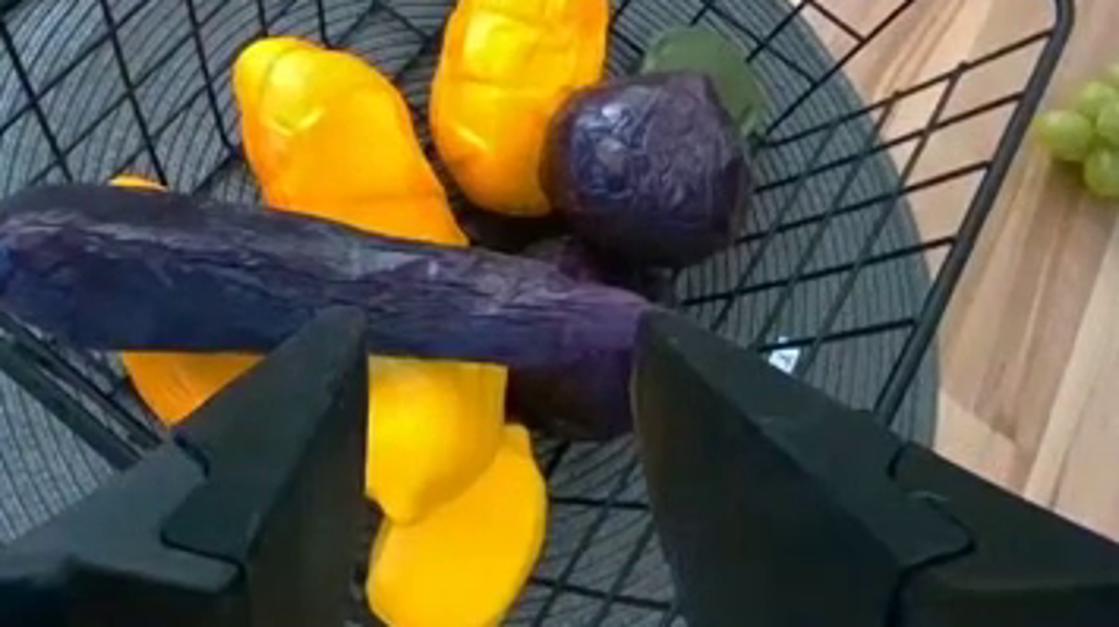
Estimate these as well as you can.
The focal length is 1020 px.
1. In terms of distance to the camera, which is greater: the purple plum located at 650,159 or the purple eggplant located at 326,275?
The purple plum.
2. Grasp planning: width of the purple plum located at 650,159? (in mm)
Roughly 55 millimetres.
